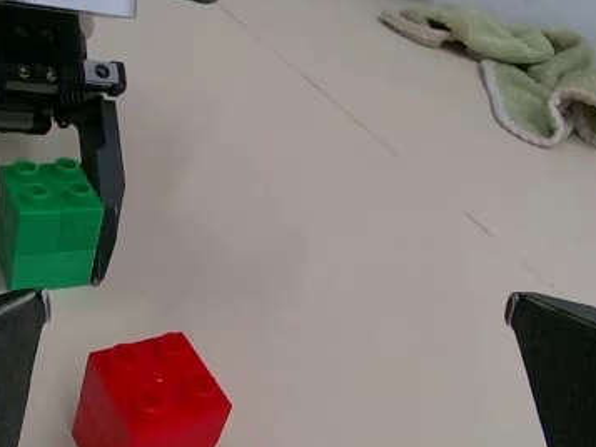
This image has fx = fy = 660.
**Could you check which is nearer to the camera, the green cube at pixel (49, 222) or the point at (565, 144)? Tell me briefly.**
The green cube at pixel (49, 222) is in front.

**How far away from the viewer does the point at (137, 272) sit? Tell me briefly.**
I'd estimate 26.6 centimetres.

**For this image, determine the depth of the point at (361, 12). Tell me briefly.**
It's roughly 74.7 centimetres from the lens.

